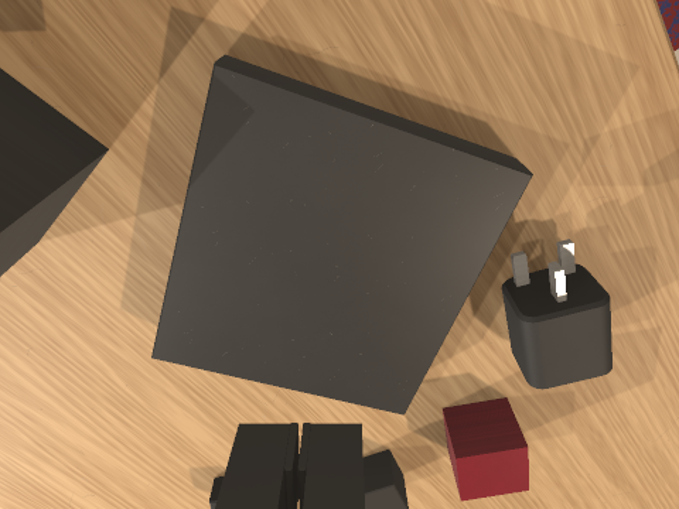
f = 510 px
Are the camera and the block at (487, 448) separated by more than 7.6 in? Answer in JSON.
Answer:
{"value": true}
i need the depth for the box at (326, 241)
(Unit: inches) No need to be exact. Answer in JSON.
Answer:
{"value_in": 8}
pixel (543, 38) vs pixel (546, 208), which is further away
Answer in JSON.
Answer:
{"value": "pixel (546, 208)"}
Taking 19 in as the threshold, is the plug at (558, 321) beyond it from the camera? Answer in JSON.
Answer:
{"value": false}
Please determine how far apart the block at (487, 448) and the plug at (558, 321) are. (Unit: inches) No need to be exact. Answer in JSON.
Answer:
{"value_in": 3}
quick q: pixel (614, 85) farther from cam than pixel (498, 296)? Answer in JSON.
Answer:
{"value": false}
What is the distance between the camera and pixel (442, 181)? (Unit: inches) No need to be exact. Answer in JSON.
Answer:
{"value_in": 8}
